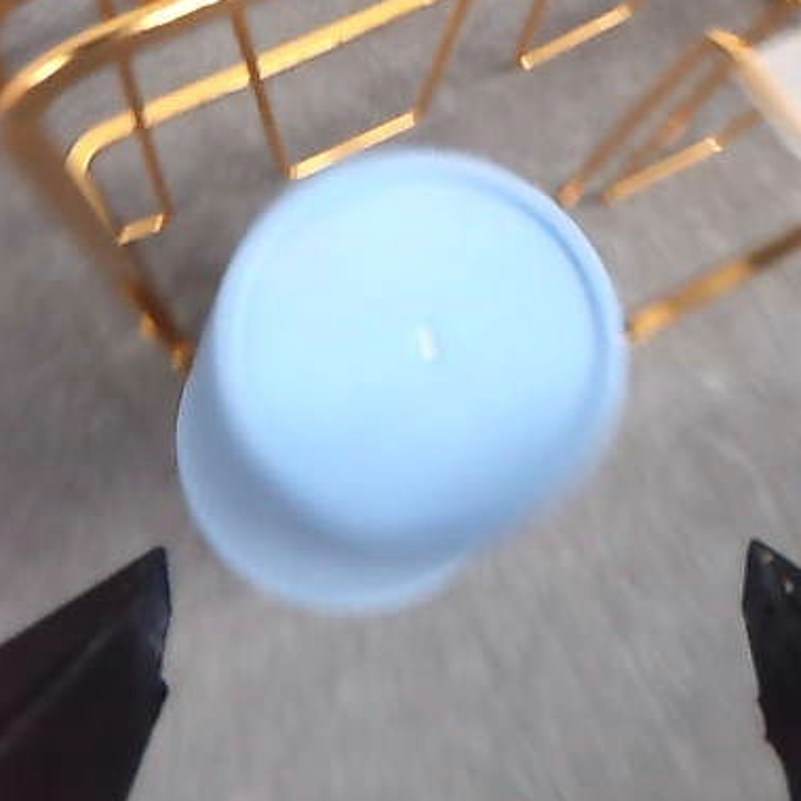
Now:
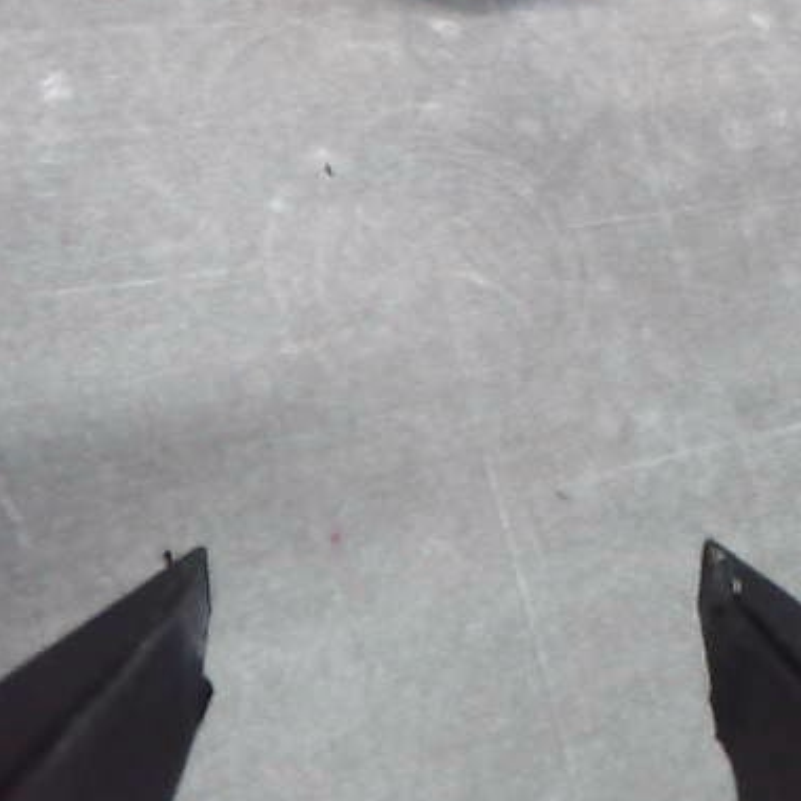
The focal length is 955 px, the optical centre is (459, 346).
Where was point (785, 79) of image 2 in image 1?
[762, 450]
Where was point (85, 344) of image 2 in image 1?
out of view
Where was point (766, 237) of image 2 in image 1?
hidden
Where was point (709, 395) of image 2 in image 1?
out of view
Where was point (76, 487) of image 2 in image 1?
out of view
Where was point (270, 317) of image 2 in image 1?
out of view
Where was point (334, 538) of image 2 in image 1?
out of view
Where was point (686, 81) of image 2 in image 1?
[643, 509]
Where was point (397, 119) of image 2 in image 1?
[316, 728]
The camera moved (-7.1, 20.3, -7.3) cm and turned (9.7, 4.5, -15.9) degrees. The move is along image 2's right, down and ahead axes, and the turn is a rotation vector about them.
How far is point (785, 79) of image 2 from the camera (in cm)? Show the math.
Match in image 1: (762, 450)
Lens distortion: small
Without the rotation = (762, 450) rotated by (-9.7, -4.5, 15.9) degrees = (629, 684)
Shift in y = 684 - 79 = 605 px
Pixels from centre = 684 - 346 = 338 px
Depth = (focal length · move down - pixels from centre · move ahead) / shift = (955 · 20.3 - 338 · (-7.3)) / 605 = (19386.5 - (-2467.4)) / 605 = 21853.9 / 605 = 36.1 cm
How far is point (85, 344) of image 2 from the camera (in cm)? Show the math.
Match in image 1: out of view, so can't triangulate
Depth ≈ 26.2 cm
